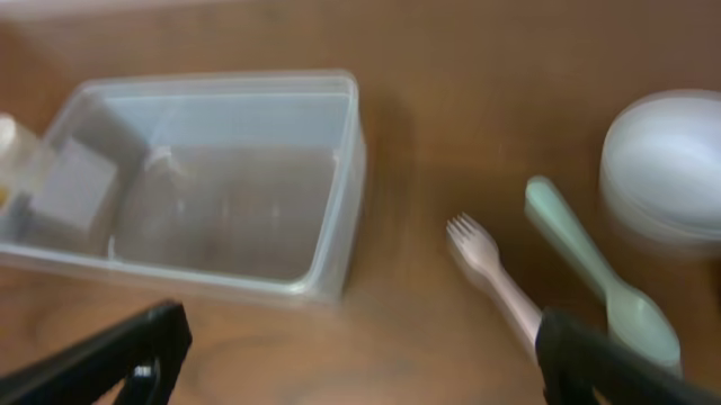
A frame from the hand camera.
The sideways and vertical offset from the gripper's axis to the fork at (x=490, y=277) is 10.9 cm right and 11.0 cm down.
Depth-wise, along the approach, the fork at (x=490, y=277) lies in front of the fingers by 17.6 cm.
